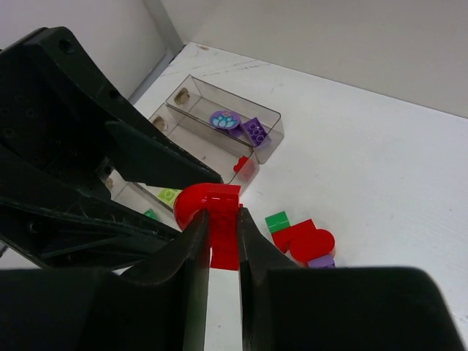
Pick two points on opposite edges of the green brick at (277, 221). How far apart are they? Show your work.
Actual size ≈ 3.2 cm
Endpoints: (267, 226), (287, 218)
Size in the image = sqrt((287 - 267)^2 + (226 - 218)^2) = 22 px
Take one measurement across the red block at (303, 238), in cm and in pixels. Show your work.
Actual size ≈ 5.5 cm
Endpoints: (297, 223), (312, 259)
Size in the image = sqrt((312 - 297)^2 + (259 - 223)^2) = 39 px
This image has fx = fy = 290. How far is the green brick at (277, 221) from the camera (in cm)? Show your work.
Depth = focal length * actual size / size in the image = 290 * 3.2 / 22 = 42.2 cm
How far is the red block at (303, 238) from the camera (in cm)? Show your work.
Depth = focal length * actual size / size in the image = 290 * 5.5 / 39 = 40.9 cm
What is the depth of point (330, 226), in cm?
44.0
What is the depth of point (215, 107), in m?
0.612
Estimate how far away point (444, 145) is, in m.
0.449
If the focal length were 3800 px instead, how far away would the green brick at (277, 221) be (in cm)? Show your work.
Depth = focal length * actual size / size in the image = 3800 * 3.2 / 22 = 552.7 cm
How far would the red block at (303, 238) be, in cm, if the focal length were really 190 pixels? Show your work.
Depth = focal length * actual size / size in the image = 190 * 5.5 / 39 = 26.8 cm
